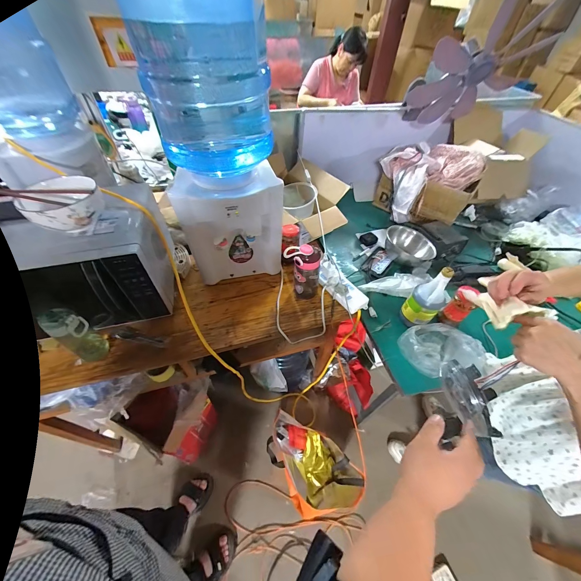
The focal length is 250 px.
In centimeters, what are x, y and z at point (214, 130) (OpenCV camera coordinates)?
(-20.2, -42.4, 67.1)

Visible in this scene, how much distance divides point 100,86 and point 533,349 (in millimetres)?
1688

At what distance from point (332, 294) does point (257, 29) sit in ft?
2.090

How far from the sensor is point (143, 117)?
2.053 metres

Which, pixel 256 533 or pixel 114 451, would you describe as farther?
pixel 114 451

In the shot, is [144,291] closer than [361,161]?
Yes

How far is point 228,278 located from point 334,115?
0.760 meters

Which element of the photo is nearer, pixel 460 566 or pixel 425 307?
pixel 425 307

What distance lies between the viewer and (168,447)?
878mm

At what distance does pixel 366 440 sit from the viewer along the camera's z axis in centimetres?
116.2

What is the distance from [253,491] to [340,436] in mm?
455

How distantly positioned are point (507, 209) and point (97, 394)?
5.882 ft

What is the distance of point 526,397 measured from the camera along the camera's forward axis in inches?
21.32

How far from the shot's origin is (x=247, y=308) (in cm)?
81.7

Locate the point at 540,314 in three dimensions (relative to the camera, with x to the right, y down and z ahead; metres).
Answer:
(0.368, 0.036, 0.373)

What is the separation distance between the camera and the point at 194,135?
647 millimetres

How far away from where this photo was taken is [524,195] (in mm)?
1100

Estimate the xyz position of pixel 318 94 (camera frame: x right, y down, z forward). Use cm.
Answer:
(18.9, -131.8, 169.6)

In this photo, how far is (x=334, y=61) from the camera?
1.431m

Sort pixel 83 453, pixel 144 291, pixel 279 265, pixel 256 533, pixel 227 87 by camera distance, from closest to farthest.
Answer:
pixel 227 87 → pixel 144 291 → pixel 279 265 → pixel 256 533 → pixel 83 453

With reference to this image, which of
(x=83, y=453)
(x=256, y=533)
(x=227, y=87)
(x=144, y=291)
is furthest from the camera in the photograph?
(x=83, y=453)

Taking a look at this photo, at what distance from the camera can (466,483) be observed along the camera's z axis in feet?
1.032

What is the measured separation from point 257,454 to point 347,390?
0.524m
